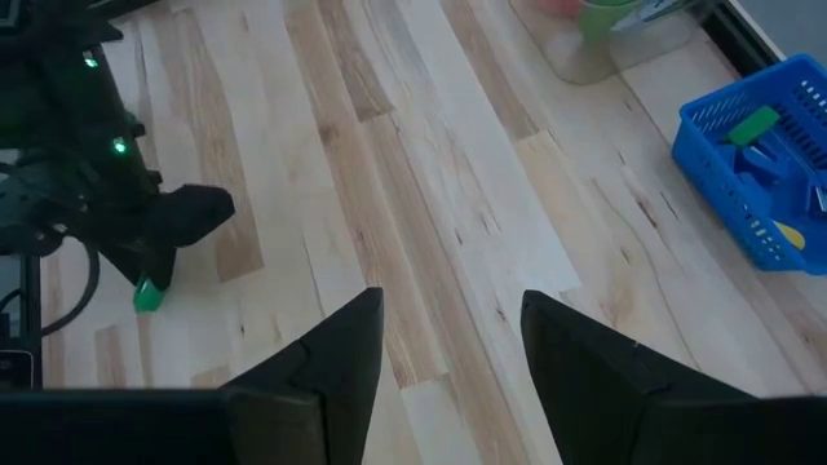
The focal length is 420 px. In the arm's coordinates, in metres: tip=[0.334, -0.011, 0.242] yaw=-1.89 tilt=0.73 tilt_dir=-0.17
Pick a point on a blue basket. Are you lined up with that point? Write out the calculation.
Blue basket: pixel (788, 94)
Spot straight below the gripper: (467, 365)
Offset right in the picture ≈ 0.276 m
Offset up in the picture ≈ 0.212 m
Picture right, in the arm's axes = (cos(yaw), sin(yaw)) = (cos(-1.89), sin(-1.89)) = (-0.314, -0.949)
Picture up, in the arm's axes = (-sin(yaw), cos(yaw)) = (0.949, -0.314)
Move = offset right · picture right + offset up · picture up = 0.276 · (-0.314, -0.949) + 0.212 · (0.949, -0.314) = (0.115, -0.328) m
Target = tip + move = (0.334, -0.011) + (0.115, -0.328) = (0.449, -0.339) m
Length of the move = √(0.115² + (-0.328)²) = 0.348 m
Lined up (within 0.02 m)? 0.348 ≥ 0.02, so no
